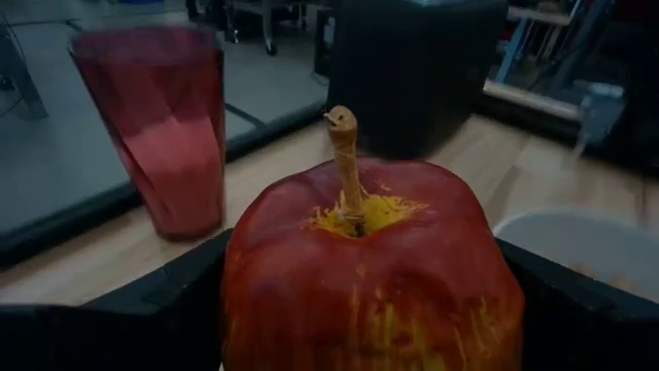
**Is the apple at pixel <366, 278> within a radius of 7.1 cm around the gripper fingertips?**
Yep.

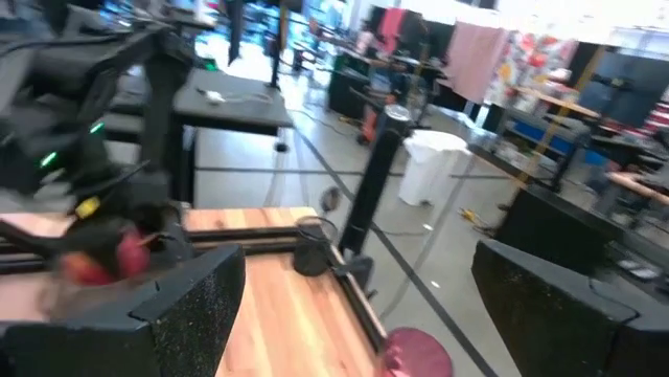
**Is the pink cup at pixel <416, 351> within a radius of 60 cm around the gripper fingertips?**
Yep.

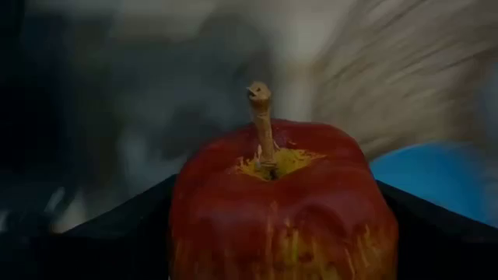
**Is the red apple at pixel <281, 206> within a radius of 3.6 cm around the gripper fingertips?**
Nope.

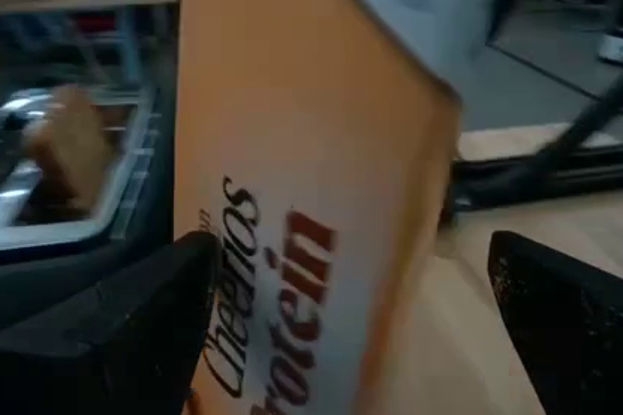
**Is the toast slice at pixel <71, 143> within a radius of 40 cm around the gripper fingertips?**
Yep.

